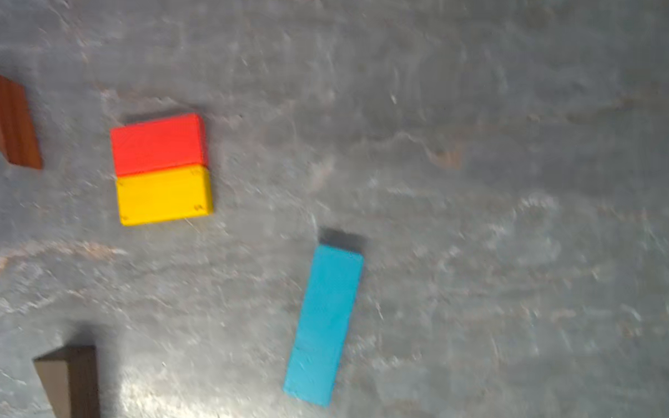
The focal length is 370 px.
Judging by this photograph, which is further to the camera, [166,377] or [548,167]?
[548,167]

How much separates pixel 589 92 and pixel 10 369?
41.5 cm

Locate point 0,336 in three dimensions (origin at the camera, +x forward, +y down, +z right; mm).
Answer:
(223, 85, -242)

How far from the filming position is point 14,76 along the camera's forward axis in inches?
9.26

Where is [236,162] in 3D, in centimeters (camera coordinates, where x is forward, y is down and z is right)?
(24.1, -2.8, -6.5)

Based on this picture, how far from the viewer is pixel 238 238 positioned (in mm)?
238

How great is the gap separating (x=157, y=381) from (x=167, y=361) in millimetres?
15

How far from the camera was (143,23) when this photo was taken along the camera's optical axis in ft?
0.80

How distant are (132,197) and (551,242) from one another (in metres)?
0.26

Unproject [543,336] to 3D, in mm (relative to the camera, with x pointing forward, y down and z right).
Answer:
(248, 73, 122)

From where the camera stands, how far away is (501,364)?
0.803ft

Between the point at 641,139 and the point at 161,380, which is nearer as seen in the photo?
the point at 161,380

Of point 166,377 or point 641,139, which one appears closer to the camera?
point 166,377

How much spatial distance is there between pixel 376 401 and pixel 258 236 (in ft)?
0.41

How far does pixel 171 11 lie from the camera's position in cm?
24.4

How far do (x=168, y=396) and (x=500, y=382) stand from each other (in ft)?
0.70

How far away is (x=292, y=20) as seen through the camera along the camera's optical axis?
249mm

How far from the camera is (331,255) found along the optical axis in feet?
0.75

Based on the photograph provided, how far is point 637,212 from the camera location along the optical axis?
10.06 inches

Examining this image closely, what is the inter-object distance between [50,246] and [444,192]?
267 mm

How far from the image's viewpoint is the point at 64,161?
23.4 cm
